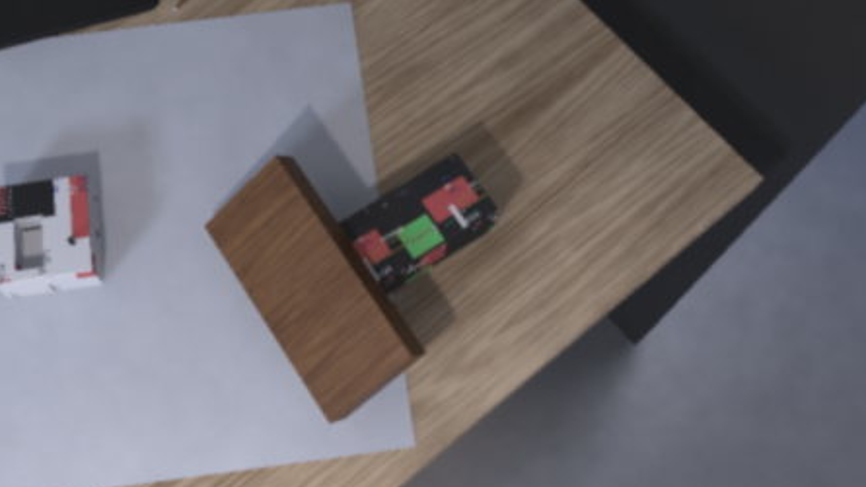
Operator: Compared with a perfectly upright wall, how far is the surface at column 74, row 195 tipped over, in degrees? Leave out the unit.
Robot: 90
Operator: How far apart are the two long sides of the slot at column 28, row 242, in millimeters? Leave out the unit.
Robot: 21
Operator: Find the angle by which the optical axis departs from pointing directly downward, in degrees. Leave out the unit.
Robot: 20
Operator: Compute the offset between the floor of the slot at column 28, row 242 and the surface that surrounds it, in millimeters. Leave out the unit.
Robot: 20
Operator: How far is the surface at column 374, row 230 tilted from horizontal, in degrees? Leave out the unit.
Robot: 0
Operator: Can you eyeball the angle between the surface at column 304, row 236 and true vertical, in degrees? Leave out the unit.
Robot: 56
